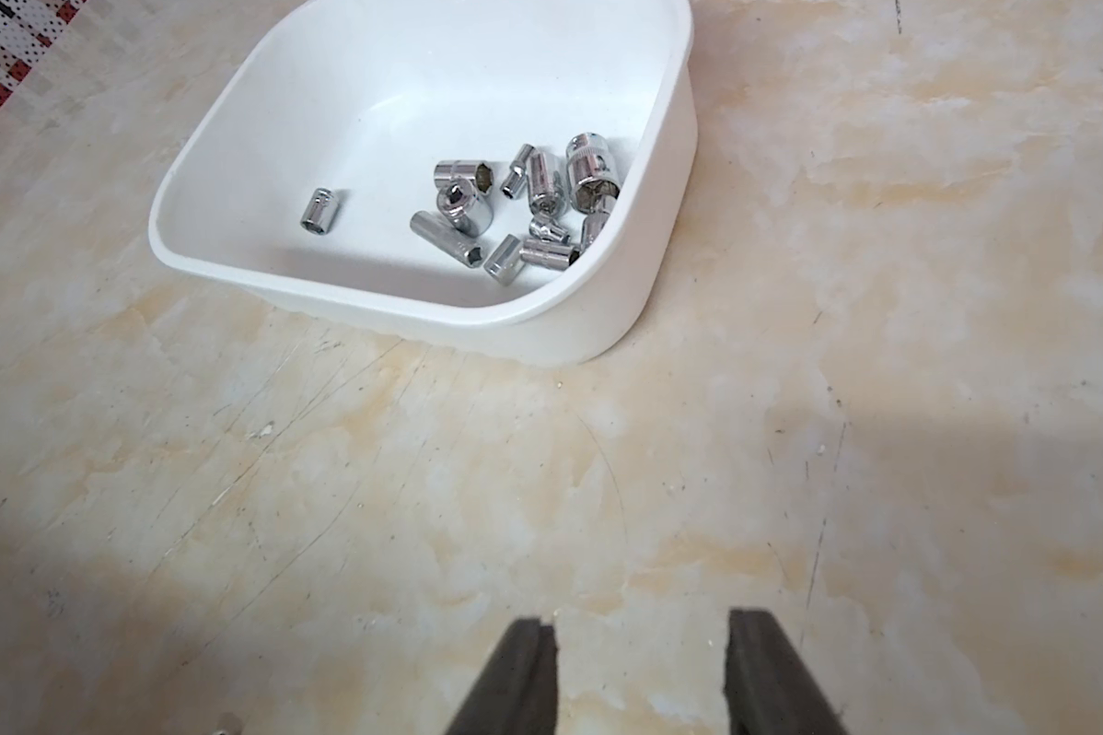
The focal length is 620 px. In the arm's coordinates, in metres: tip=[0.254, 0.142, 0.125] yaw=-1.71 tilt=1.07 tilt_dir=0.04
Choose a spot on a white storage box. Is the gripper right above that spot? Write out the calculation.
White storage box: pixel (470, 64)
Going straight down, the gripper lands at: (746, 704)
Error right in the image ≈ -0.118 m
Error up in the image ≈ 0.276 m
Image right, in the arm's axes = (cos(yaw), sin(yaw)) = (cos(-1.71), sin(-1.71)) = (-0.139, -0.990)
Image up, in the arm's axes = (-sin(yaw), cos(yaw)) = (0.990, -0.139)
Move = error right × image right + error up × image up = -0.118 × (-0.139, -0.990) + 0.276 × (0.990, -0.139) = (0.290, 0.078) m
New position = tip + move = (0.254, 0.142) + (0.290, 0.078) = (0.544, 0.220) m
Length of the move = √(0.290² + 0.078²) = 0.300 m
Lined up (within 0.02 m)? 0.300 ≥ 0.02, so no
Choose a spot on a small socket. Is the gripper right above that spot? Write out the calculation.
Small socket: pixel (434, 229)
Going straight down, the gripper lands at: (746, 704)
Error right in the image ≈ -0.136 m
Error up in the image ≈ 0.189 m
Image right, in the arm's axes = (cos(yaw), sin(yaw)) = (cos(-1.71), sin(-1.71)) = (-0.139, -0.990)
Image up, in the arm's axes = (-sin(yaw), cos(yaw)) = (0.990, -0.139)
Move = error right × image right + error up × image up = -0.136 × (-0.139, -0.990) + 0.189 × (0.990, -0.139) = (0.206, 0.108) m
New position = tip + move = (0.254, 0.142) + (0.206, 0.108) = (0.460, 0.250) m
Length of the move = √(0.206² + 0.108²) = 0.233 m
Lined up (within 0.02 m)? 0.233 ≥ 0.02, so no
